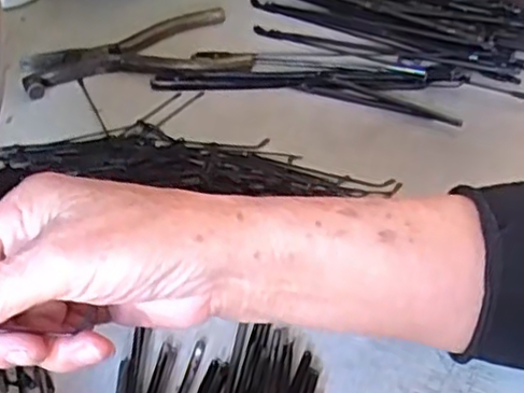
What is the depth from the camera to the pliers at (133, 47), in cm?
51.2
